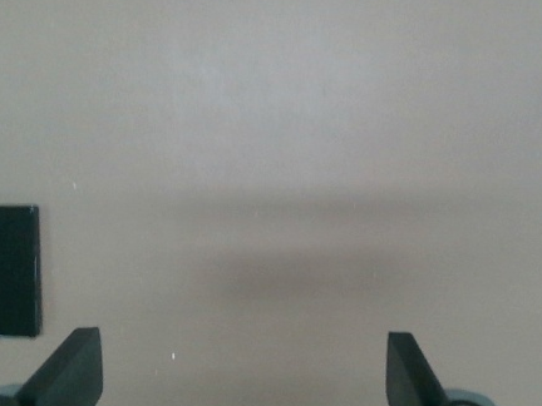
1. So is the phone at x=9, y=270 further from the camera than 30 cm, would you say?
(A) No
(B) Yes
(B) Yes
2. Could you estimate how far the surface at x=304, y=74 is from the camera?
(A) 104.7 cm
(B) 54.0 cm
(B) 54.0 cm
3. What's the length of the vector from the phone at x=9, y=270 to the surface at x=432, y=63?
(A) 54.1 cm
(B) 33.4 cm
(A) 54.1 cm
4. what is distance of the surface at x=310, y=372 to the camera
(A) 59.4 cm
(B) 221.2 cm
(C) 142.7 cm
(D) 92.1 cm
(A) 59.4 cm
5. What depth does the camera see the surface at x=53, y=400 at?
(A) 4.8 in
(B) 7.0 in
(A) 4.8 in
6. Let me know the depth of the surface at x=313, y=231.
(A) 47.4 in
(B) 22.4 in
(B) 22.4 in
